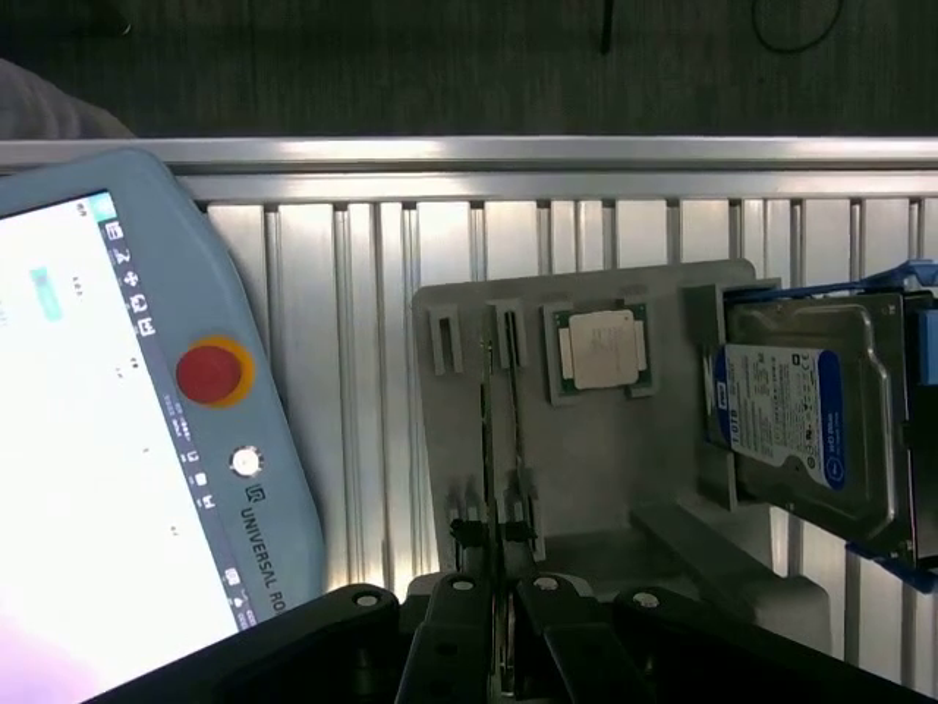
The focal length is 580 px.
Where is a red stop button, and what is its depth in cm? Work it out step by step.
Position in the image: (210, 370)
Endpoints: (209, 345), (209, 404)
Apparent size = 404 - 345 = 59 px
Physical size: about 2.9 cm
Depth = focal length * physical size / apparent size = 580 * 2.9 / 59 = 28.5 cm
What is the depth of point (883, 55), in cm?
122.3
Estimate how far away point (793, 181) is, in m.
0.354
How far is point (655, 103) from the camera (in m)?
1.175
